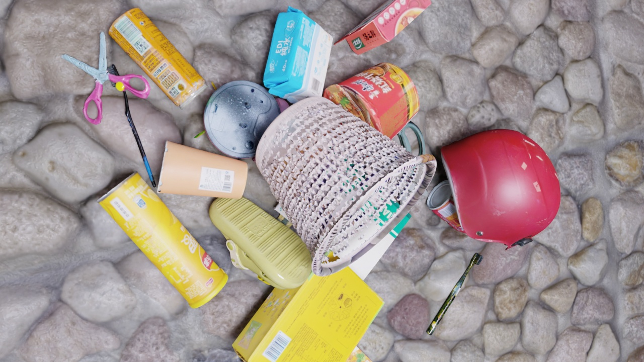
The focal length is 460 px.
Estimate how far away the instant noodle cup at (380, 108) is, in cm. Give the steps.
Edge pixels: (324, 89), (424, 153)
Actual size parallel to the image plane ≈ 19.4 cm
Size in pixels = √((424 - 324)² + (153 - 89)²) = 119 px
Depth = focal length × actual size / size in pixels = 460 × 19.4 / 119 = 75.0 cm
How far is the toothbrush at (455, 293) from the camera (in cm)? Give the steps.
Edge pixels: (480, 254), (427, 333)
Actual size parallel to the image plane ≈ 18.5 cm
Size in pixels = √((480 - 427)² + (333 - 254)²) = 95 px
Depth = focal length × actual size / size in pixels = 460 × 18.5 / 95 = 89.6 cm
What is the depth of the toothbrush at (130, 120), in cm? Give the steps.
Edge pixels: (110, 66), (156, 184)
Actual size parallel to the image plane ≈ 19.0 cm
Size in pixels = √((156 - 110)² + (184 - 66)²) = 127 px
Depth = focal length × actual size / size in pixels = 460 × 19.0 / 127 = 68.8 cm
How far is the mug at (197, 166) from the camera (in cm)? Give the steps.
Edge pixels: (161, 166), (246, 182)
Actual size parallel to the image plane ≈ 12.9 cm
Size in pixels = √((246 - 161)² + (182 - 166)²) = 86 px
Depth = focal length × actual size / size in pixels = 460 × 12.9 / 86 = 69.0 cm
